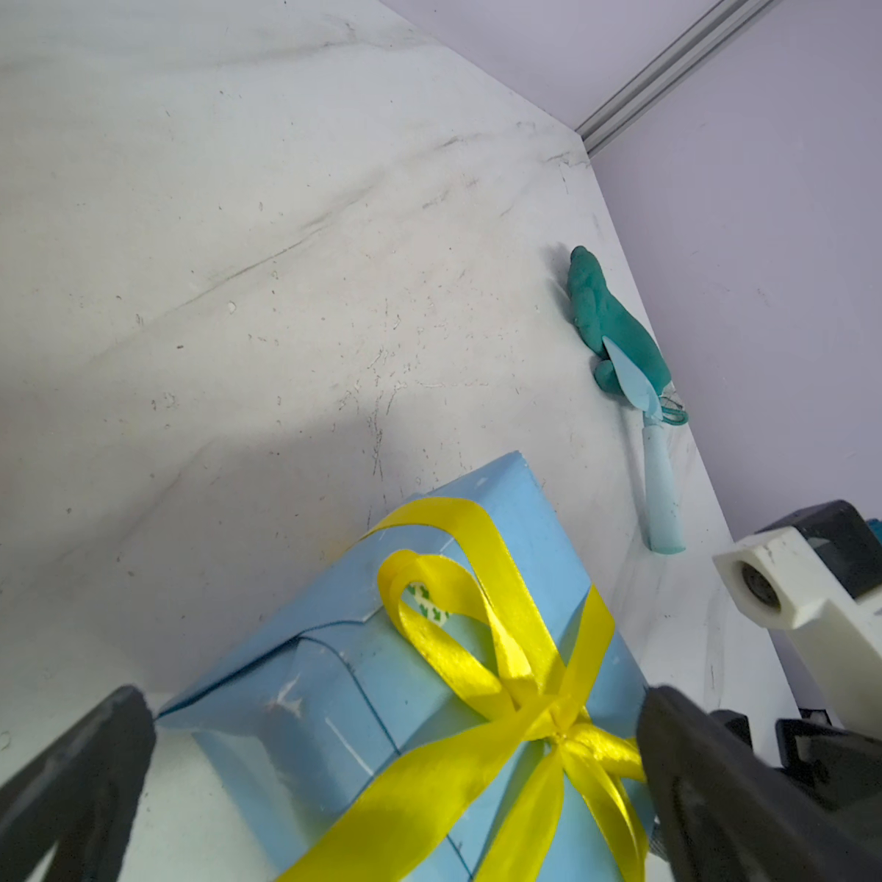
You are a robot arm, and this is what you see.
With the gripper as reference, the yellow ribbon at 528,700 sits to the right.
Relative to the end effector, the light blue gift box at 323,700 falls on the left.
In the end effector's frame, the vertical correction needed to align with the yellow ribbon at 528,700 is 1.8 inches down.
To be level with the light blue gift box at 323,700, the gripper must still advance 0.7 inches.
